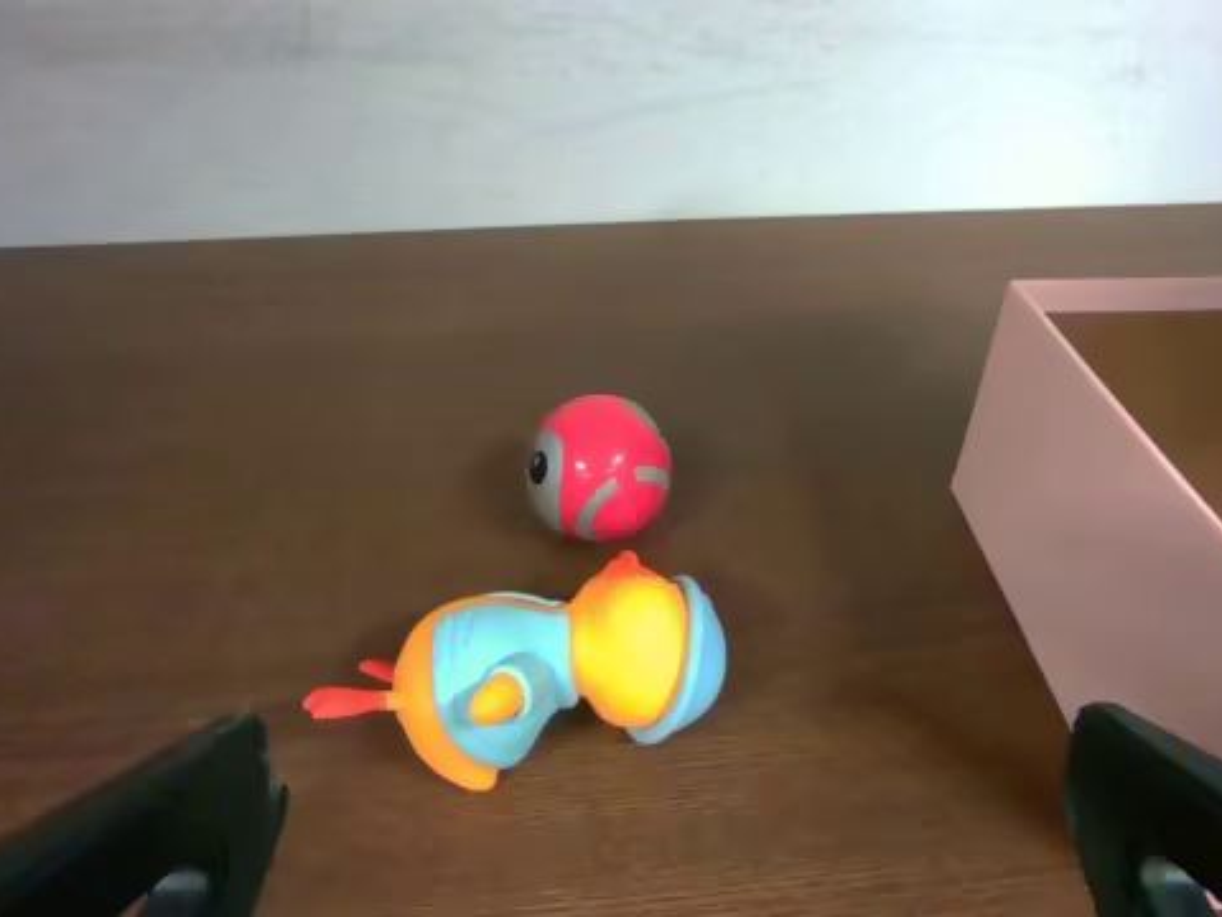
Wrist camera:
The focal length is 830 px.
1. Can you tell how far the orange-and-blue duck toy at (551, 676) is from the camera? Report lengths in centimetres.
24 cm
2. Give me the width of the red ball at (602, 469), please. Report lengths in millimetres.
55 mm
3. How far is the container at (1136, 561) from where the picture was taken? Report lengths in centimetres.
24 cm
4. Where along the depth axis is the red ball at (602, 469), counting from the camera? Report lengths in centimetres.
31 cm
